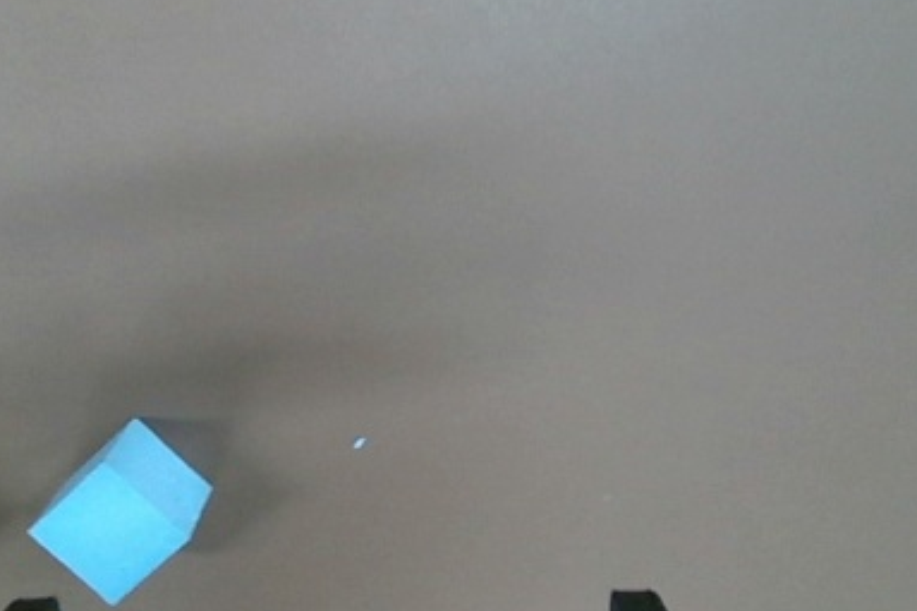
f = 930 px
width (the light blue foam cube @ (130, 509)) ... 8.1 centimetres
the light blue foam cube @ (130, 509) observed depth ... 47.4 centimetres
